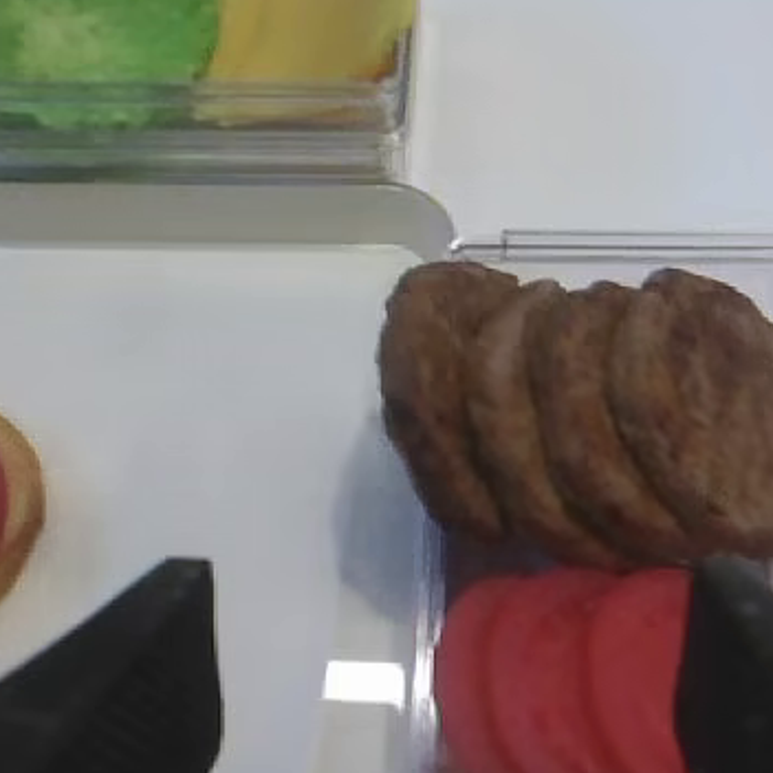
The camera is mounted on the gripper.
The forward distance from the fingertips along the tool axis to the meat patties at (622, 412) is 18.6 cm.
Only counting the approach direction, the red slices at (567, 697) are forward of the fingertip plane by 13.7 cm.
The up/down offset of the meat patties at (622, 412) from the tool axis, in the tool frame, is 4.5 cm down.
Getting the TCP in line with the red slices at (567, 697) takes 3.2 cm right and 10.8 cm down.
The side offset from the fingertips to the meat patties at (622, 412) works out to 5.1 cm right.
